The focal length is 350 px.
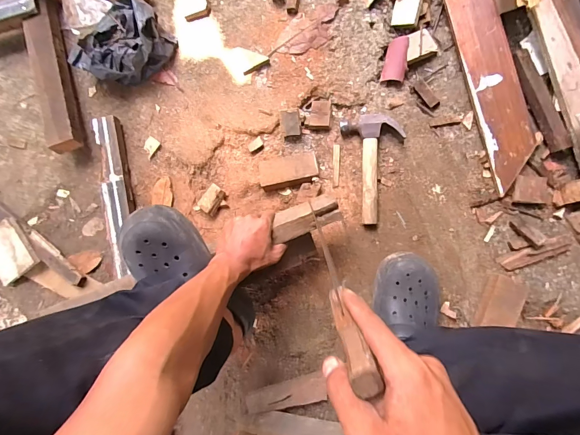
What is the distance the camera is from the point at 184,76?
2.496ft

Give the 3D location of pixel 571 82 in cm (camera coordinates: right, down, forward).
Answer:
(51.6, -24.8, 64.4)

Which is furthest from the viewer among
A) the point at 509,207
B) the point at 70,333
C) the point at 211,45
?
the point at 211,45

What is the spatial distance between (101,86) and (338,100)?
1.724ft

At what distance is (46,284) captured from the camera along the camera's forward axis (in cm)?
74.7

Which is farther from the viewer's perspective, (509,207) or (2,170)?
(2,170)

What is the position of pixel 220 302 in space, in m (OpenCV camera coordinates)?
(-0.082, 0.100, 0.418)

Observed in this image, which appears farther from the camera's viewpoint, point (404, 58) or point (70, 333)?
point (404, 58)

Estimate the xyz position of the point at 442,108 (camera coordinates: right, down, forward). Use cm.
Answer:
(31.2, -22.3, 71.6)

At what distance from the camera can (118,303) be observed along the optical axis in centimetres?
44.0

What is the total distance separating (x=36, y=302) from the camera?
746mm

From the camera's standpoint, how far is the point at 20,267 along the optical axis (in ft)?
2.40

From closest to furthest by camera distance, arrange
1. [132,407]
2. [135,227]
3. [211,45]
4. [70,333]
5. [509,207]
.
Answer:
[132,407] → [70,333] → [135,227] → [509,207] → [211,45]

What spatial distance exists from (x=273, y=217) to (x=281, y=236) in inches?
1.71

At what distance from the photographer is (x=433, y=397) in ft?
0.72

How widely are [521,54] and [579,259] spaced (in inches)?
15.95

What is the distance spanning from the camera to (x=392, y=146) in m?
0.71

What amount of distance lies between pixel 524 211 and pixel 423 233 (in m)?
0.19

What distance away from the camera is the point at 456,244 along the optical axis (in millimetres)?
684

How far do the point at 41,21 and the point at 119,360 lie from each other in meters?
0.80

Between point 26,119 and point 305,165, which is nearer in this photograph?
point 305,165

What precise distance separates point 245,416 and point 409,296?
1.298 feet

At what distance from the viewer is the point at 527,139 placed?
66.2 cm
